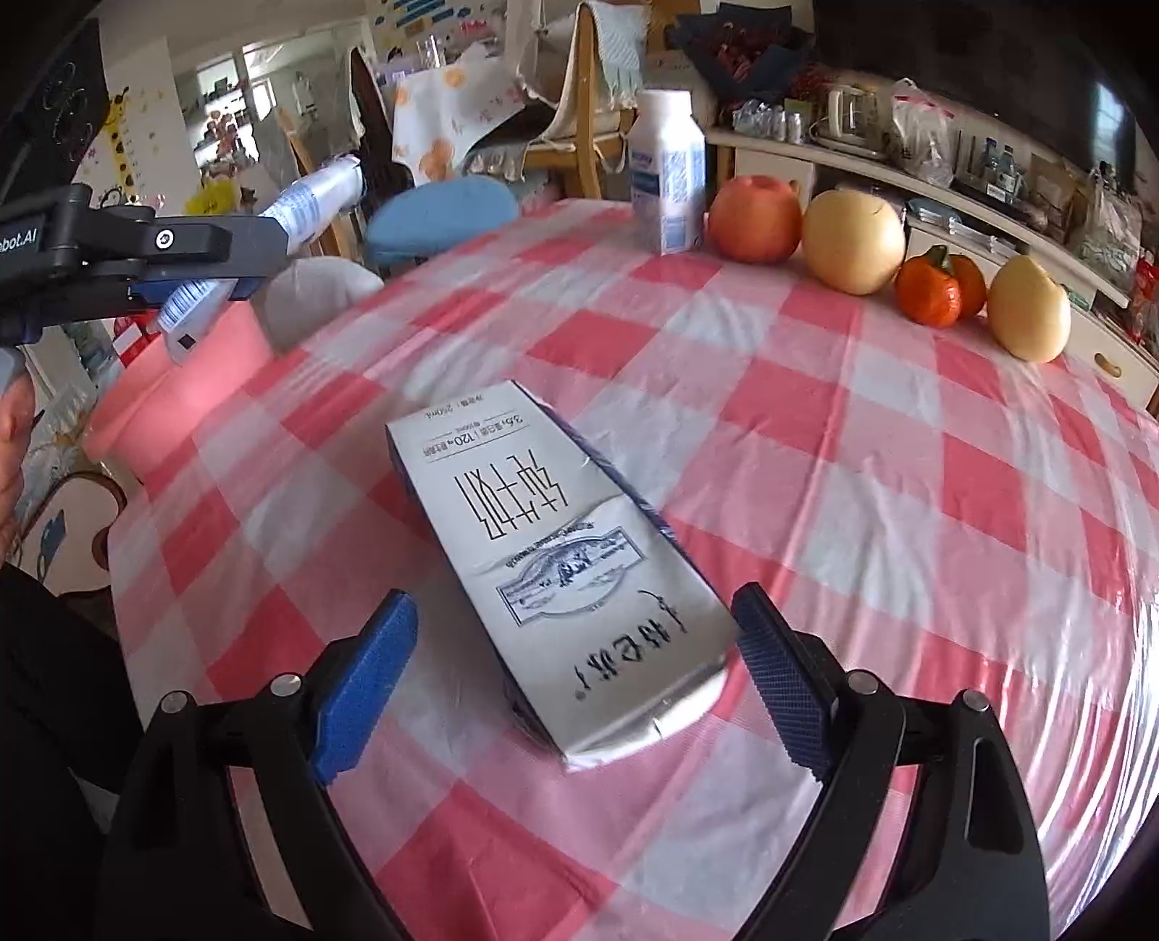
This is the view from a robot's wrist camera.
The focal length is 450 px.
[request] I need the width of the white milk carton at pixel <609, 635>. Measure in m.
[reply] Approx. 0.055 meters.
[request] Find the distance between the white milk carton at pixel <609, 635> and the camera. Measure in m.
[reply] Approx. 0.100 meters.
